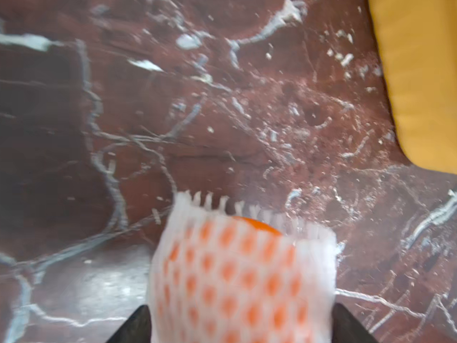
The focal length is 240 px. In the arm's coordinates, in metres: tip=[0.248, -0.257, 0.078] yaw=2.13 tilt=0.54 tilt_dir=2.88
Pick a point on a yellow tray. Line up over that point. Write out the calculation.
Yellow tray: pixel (421, 4)
Going straight down, the gripper lands at: (199, 251)
Error right in the picture ≈ 0.124 m
Error up in the picture ≈ 0.140 m
Picture right, in the arm's axes = (cos(yaw), sin(yaw)) = (cos(2.13), sin(2.13)) = (-0.531, 0.848)
Picture up, in the arm's axes = (-sin(yaw), cos(yaw)) = (-0.848, -0.531)
Move = error right × picture right + error up × picture up = 0.124 × (-0.531, 0.848) + 0.140 × (-0.848, -0.531) = (-0.185, 0.031) m
New position = tip + move = (0.248, -0.257) + (-0.185, 0.031) = (0.063, -0.226) m
Distance to move = √((-0.185)² + 0.031²) = 0.188 m
Already lined up (within 0.02 m)? 0.188 ≥ 0.02, so no
